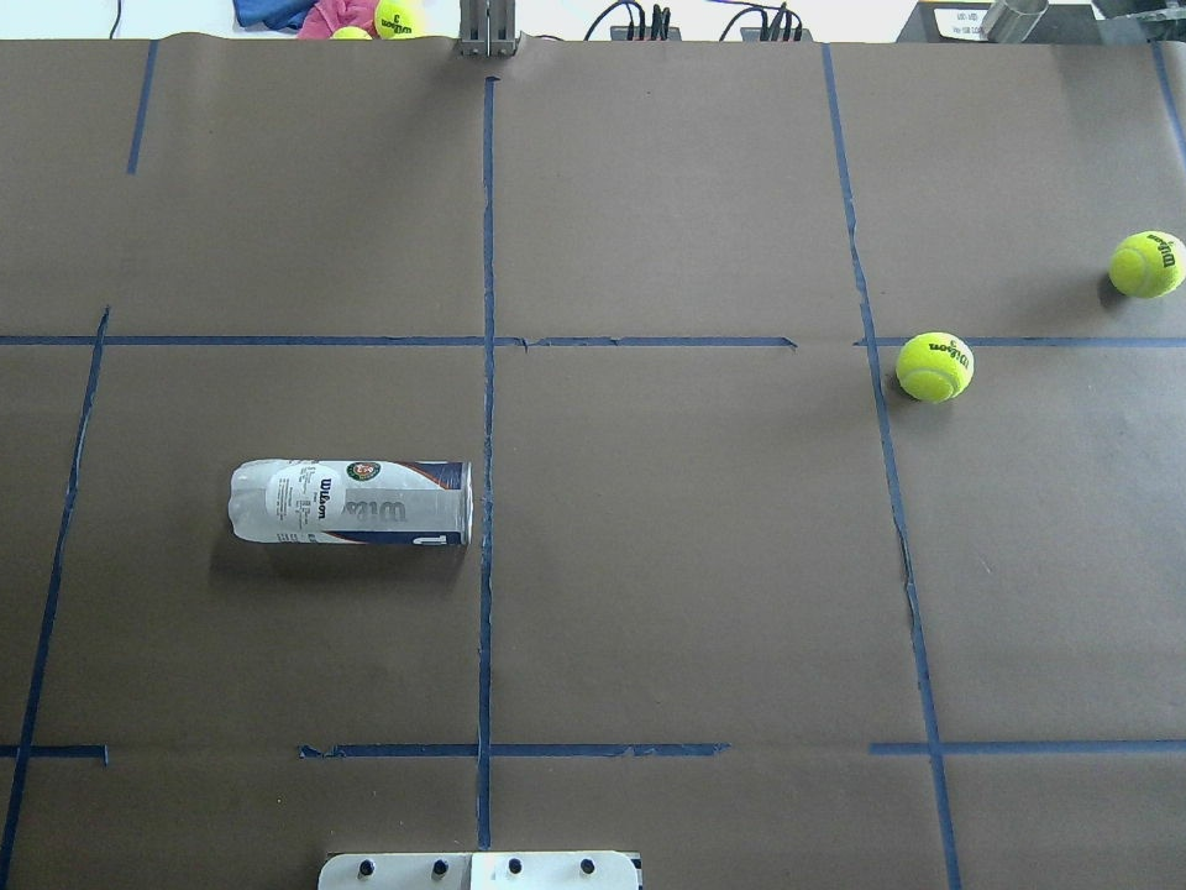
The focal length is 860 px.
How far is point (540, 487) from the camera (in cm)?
84.0
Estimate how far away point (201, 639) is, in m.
0.788
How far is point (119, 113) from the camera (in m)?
0.995
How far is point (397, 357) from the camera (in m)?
0.891
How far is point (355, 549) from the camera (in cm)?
81.7
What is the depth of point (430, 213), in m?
0.953
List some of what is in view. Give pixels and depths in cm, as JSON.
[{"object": "yellow tennis ball", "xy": [935, 366], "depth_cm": 82.4}, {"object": "clear tennis ball can", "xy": [272, 500], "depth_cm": 76.2}, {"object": "yellow tennis ball on cloth", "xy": [394, 20], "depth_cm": 111.7}, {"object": "blue cloth", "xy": [287, 15], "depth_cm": 117.1}, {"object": "silver metal cup", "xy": [1008, 21], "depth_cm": 107.6}, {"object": "aluminium frame post", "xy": [486, 27], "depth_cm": 99.0}]
